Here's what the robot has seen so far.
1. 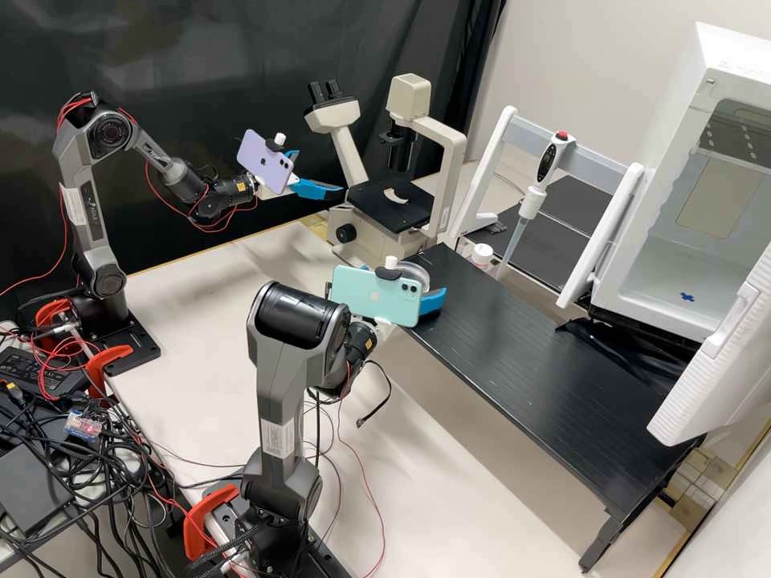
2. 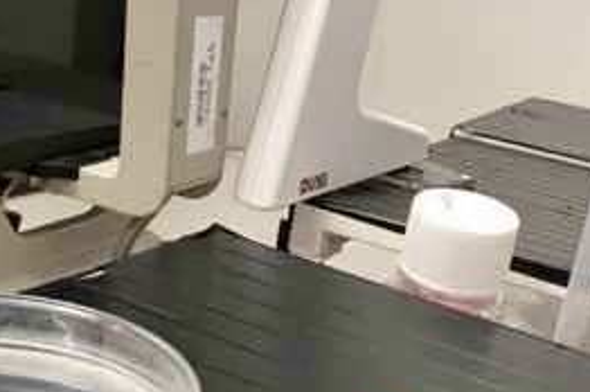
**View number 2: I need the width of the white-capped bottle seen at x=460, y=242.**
Probably around 3.9 cm.

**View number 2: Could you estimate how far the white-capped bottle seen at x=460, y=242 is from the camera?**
34.5 cm from the camera.

